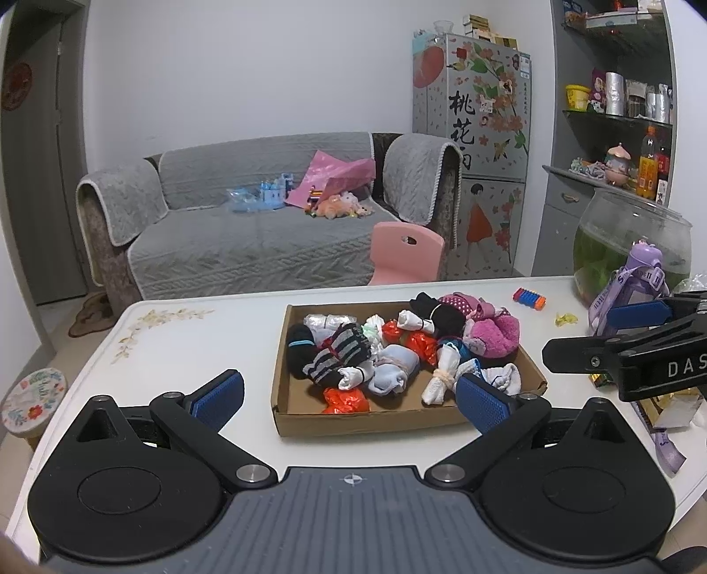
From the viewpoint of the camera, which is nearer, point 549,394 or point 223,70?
point 549,394

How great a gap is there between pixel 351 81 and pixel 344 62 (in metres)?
0.127

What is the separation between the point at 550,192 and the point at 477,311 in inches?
49.07

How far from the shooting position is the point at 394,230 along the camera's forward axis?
1.072 m

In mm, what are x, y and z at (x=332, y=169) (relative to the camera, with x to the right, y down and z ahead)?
(-100, -648, 1532)

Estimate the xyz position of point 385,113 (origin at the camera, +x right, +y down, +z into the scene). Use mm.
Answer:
(177, -1057, 1641)

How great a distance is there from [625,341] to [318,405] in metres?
0.338

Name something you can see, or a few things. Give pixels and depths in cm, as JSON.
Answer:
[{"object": "fuzzy pink slipper", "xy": [495, 336], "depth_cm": 40.0}, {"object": "white table", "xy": [186, 353], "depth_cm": 47.4}, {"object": "shallow cardboard tray", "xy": [283, 389], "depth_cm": 37.4}, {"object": "grey sofa", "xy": [248, 230], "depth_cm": 125.8}, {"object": "purple bottle", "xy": [636, 287], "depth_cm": 36.7}, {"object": "decorated fridge", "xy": [477, 111], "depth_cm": 125.1}]

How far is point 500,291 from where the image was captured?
25.98 inches

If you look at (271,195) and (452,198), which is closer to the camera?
(452,198)

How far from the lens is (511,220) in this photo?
5.063ft

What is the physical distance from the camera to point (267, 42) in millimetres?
1339

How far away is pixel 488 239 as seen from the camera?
5.154 feet

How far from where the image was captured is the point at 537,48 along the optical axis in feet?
3.497

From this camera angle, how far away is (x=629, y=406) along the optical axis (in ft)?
1.134

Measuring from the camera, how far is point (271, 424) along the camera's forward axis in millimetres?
366

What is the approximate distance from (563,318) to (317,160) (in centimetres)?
137.6
